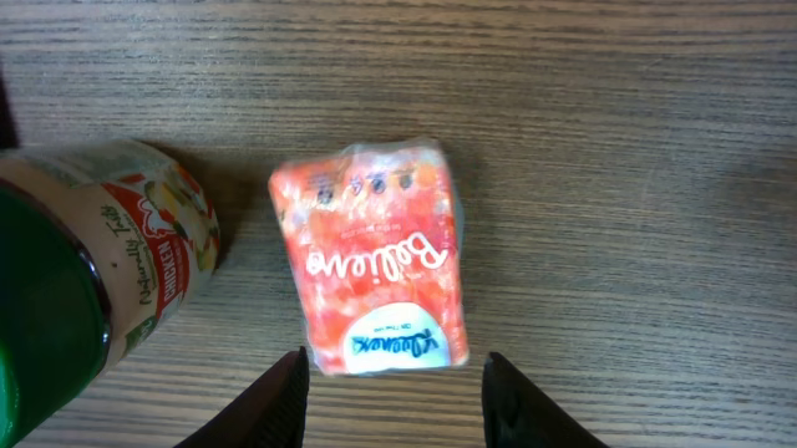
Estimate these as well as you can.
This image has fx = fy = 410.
Pick whichever of the packet located at (366,204) and the bottle located at (108,224) is closer to the fingertips.
The packet.
